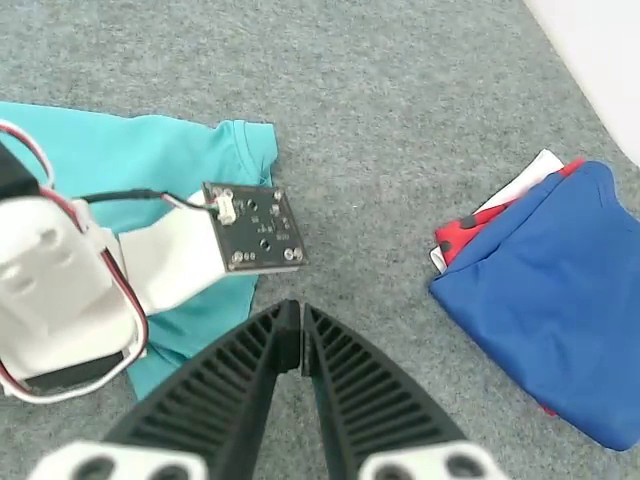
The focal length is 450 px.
Looking at this photo, is pixel 136,363 farther from the camera than pixel 161,32?
Answer:
no
Looking at this photo, is pixel 441,362 farther from the camera than pixel 255,364?
Answer:
yes
Looking at this photo, is pixel 318,88 farther from the camera than pixel 549,41?
Answer:
no
What is the distance between the camera and pixel 546,346? (in centimetres)
Answer:
28.4 centimetres
